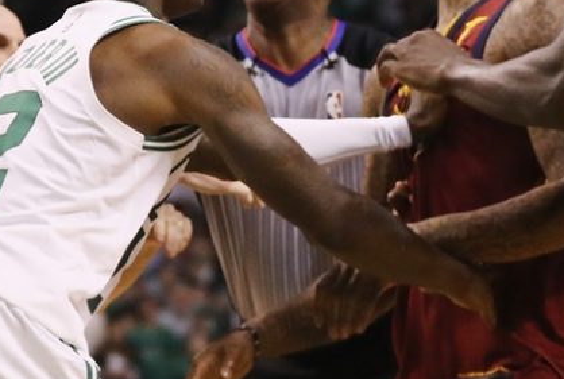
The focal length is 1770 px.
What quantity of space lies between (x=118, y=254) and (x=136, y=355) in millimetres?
7315

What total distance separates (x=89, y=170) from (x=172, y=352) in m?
7.55

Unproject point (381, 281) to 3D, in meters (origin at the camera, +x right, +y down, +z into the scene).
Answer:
(0.25, 0.23, 4.55)

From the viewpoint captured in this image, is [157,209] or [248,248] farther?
[248,248]

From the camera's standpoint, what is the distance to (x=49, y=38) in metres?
4.00

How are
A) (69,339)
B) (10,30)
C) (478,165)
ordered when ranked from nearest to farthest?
(69,339), (478,165), (10,30)

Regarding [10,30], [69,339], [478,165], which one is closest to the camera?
[69,339]

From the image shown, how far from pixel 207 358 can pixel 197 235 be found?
927 centimetres

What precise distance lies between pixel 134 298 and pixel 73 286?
8501 millimetres

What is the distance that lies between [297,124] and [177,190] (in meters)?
7.92

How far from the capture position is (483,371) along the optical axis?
14.6ft

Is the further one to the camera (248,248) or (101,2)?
(248,248)

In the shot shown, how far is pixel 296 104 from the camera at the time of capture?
5.43m

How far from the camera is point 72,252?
3789 millimetres

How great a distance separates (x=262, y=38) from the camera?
218 inches

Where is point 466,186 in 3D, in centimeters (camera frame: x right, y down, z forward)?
(47, -1, 455)

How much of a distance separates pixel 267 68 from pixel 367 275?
3.75 feet

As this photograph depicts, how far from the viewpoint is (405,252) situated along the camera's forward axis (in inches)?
158

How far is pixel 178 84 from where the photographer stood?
12.4 ft

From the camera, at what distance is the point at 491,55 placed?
176 inches

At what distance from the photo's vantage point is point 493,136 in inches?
178

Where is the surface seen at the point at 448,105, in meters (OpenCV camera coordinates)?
(0.42, -0.21, 4.57)

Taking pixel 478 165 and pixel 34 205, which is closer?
pixel 34 205
